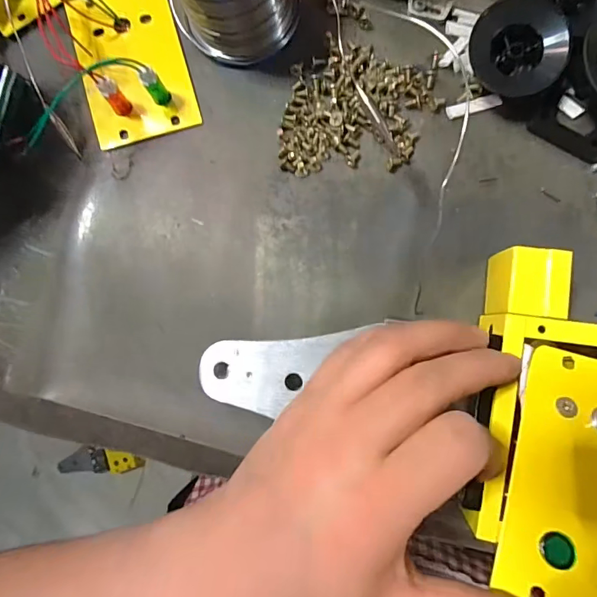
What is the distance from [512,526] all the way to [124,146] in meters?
0.259

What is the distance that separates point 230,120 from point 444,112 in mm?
122

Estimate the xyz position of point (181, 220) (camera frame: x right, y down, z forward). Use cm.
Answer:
(-6.5, -4.3, 23.6)

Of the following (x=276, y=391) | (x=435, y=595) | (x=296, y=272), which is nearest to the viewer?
(x=435, y=595)

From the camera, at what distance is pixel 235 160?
23.8 centimetres

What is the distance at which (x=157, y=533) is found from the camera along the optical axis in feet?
0.589

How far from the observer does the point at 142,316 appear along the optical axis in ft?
0.768

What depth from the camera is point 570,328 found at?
0.179m

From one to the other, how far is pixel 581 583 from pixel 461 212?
0.548 ft

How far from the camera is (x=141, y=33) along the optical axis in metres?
0.248

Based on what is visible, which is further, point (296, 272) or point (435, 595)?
point (296, 272)

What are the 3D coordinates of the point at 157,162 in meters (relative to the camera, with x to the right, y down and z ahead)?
(-0.080, -0.078, 0.242)

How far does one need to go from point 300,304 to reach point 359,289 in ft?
0.108

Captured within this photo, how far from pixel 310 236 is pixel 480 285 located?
3.78 inches

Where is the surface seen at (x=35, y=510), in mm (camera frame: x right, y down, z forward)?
(-601, 485, 1012)

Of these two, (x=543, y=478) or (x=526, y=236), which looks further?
(x=526, y=236)

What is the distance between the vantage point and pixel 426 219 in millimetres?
227

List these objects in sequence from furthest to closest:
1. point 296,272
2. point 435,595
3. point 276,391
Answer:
point 296,272 > point 276,391 > point 435,595

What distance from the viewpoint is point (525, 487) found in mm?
153

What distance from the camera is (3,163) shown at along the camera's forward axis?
0.239 m

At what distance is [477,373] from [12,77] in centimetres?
27.5

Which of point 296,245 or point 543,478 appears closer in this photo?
point 543,478

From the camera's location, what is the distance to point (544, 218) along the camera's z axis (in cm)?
22.2
